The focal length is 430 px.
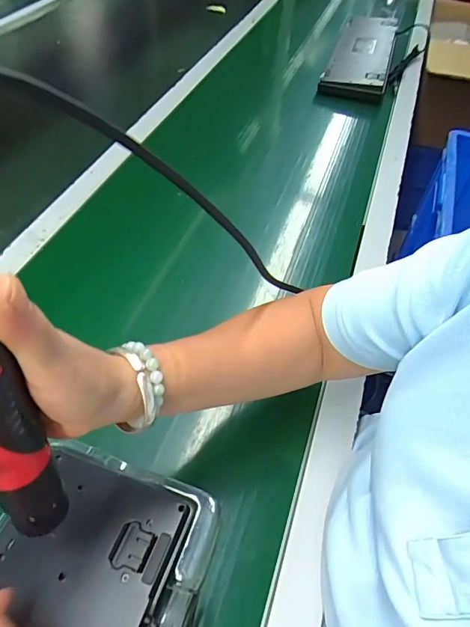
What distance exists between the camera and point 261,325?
0.332m

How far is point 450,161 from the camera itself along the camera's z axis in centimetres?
82.2

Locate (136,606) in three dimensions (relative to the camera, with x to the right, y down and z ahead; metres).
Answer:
(-0.069, 0.206, 0.299)

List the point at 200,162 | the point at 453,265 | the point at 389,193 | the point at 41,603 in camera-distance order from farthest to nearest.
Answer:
the point at 200,162 > the point at 389,193 > the point at 41,603 > the point at 453,265

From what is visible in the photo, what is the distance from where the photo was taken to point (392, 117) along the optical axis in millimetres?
880

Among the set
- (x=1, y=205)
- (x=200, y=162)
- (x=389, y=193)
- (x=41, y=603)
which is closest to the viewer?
(x=41, y=603)

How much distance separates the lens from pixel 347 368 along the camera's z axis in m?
0.380

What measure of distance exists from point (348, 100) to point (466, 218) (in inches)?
16.40

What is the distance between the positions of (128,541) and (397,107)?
94.5 centimetres

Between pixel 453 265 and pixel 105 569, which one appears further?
pixel 105 569

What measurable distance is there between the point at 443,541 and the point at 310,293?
20.8 cm

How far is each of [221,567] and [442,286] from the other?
0.282 meters

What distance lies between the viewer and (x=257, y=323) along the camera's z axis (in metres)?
0.332

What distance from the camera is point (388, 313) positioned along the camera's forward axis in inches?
11.96

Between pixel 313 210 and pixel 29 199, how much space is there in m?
0.431

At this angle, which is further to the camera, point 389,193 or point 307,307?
point 389,193

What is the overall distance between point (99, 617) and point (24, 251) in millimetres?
442

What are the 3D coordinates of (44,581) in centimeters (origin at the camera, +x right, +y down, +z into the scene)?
(-13.8, 19.5, 31.0)

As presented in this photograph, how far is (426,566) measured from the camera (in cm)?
23.6

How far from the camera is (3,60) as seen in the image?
45.98 inches

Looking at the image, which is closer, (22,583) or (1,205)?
(22,583)

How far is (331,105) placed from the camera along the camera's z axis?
899mm

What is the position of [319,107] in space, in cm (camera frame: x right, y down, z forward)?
(17.8, -43.7, 90.3)
